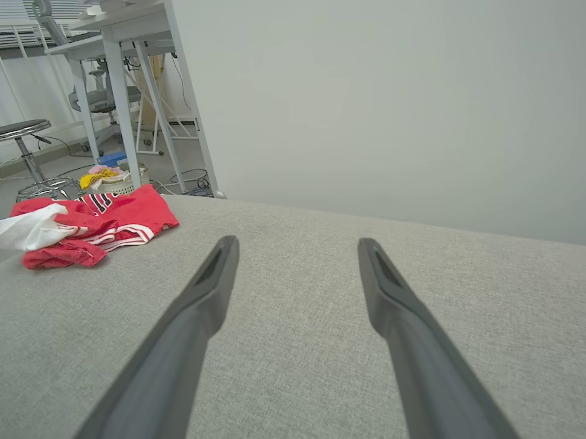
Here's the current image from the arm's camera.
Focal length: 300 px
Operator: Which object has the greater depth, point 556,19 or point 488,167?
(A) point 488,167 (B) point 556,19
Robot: (A) point 488,167
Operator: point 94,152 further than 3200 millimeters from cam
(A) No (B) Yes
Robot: (A) No
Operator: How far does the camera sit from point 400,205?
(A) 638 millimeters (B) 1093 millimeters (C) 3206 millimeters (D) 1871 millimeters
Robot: (A) 638 millimeters
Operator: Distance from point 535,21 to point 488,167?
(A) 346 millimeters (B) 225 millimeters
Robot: (B) 225 millimeters
